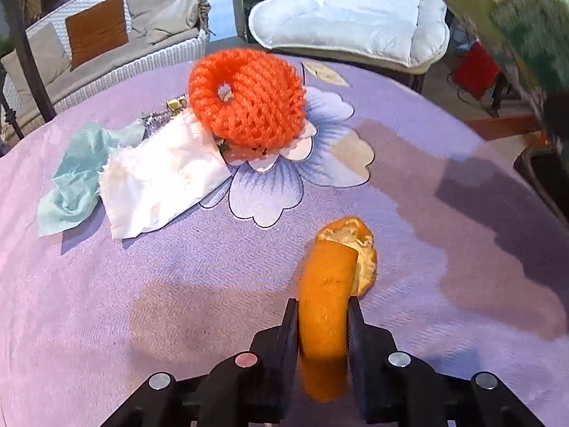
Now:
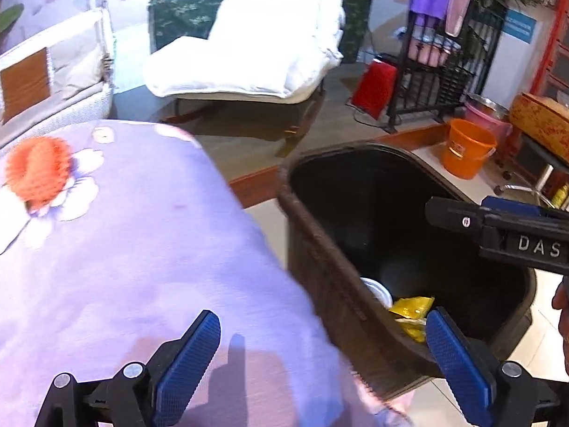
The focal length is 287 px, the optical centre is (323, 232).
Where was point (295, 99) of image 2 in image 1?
[420, 70]
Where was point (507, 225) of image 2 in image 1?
moved
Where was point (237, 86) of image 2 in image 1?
[359, 47]
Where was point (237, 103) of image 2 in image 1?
hidden
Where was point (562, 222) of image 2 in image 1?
moved
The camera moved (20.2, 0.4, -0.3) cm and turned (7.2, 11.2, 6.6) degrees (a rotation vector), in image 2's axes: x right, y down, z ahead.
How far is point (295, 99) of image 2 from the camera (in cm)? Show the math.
Same point in image 1: (420, 70)
Lens distortion: too large to triangulate
Depth by eye ≈ 98.0 cm
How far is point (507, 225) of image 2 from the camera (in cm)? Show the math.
Same point in image 1: it moved, so can't triangulate
Depth by eye ≈ 11.1 cm
